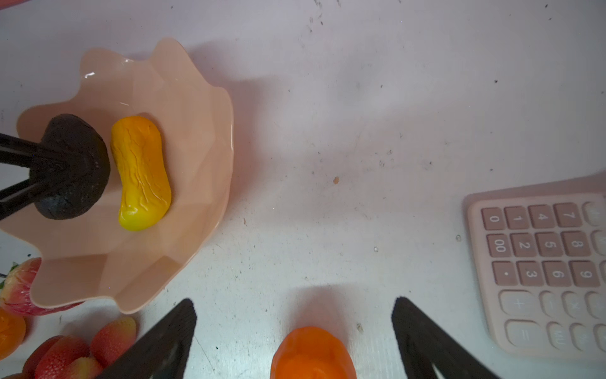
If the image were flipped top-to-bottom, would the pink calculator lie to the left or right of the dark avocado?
right
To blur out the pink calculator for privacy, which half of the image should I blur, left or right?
right
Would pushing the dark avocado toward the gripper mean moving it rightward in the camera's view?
yes
